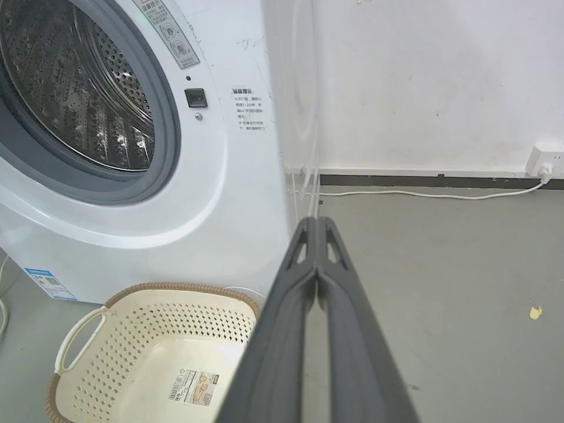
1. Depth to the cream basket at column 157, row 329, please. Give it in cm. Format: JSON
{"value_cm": 60.7}
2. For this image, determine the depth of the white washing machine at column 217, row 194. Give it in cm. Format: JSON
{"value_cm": 40.5}
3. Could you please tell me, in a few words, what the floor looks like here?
Plain, smooth grey floor
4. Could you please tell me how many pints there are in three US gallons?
24 US pints
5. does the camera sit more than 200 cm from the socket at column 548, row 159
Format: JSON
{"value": false}
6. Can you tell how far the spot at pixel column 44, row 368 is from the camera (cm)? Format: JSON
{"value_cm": 61.1}
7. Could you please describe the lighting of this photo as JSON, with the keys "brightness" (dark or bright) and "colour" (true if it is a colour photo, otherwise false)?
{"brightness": "bright", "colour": true}
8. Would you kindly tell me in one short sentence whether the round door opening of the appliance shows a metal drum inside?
Yes, a shiny metal drum is visible inside the round opening.
